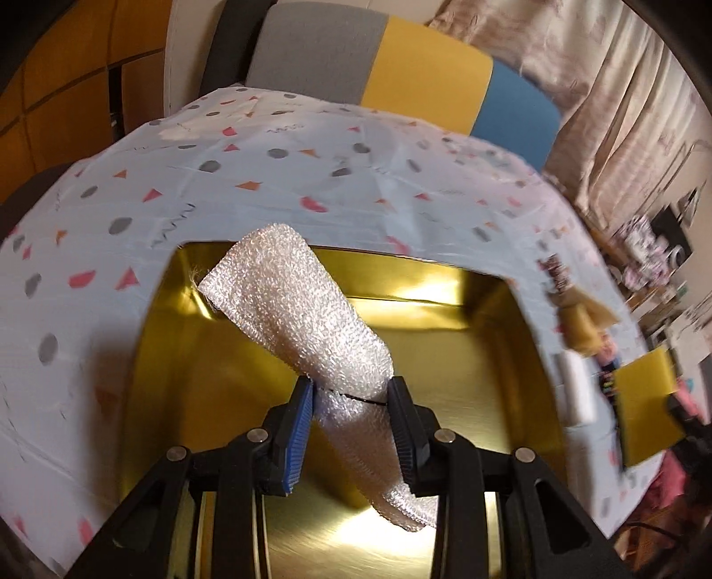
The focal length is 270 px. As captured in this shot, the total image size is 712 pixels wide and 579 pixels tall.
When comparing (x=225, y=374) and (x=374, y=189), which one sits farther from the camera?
(x=374, y=189)

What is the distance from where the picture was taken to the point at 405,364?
0.678ft

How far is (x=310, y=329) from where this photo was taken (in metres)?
0.114

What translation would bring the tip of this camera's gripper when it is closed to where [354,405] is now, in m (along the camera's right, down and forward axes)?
(0.002, 0.007, -0.014)

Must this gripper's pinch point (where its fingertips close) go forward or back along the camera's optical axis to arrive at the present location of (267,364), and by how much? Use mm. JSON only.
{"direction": "forward", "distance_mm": 48}

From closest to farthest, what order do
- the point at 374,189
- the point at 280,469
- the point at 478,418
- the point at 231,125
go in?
the point at 280,469 → the point at 478,418 → the point at 374,189 → the point at 231,125

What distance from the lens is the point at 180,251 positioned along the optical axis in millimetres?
153

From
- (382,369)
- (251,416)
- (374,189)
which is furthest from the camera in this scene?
(374,189)

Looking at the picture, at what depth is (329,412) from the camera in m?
0.116

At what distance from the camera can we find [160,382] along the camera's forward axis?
137 mm

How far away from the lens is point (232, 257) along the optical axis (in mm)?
123

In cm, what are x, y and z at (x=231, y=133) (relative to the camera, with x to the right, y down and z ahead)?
(-19.3, -28.9, 34.7)

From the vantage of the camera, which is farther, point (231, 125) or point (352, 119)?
point (352, 119)

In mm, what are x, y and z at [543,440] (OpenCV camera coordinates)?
(156, 104, 161)

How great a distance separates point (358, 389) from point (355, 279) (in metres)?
0.111

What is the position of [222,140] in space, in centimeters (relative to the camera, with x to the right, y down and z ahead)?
(-19.8, -26.5, 33.0)

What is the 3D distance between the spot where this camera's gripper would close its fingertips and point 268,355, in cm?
7.7

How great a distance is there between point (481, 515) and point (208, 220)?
29.2 centimetres

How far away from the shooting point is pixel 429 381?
0.203 meters

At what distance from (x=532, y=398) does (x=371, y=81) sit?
89.2 cm

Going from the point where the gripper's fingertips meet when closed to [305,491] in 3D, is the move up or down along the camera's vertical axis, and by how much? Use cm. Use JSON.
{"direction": "down", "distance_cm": 7.5}

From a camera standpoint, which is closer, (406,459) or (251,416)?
(406,459)

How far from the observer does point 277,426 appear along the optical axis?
82mm

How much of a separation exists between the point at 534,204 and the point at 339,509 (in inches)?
26.99

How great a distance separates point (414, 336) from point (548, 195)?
0.649m

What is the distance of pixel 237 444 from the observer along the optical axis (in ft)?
0.234

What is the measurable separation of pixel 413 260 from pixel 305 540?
0.209m
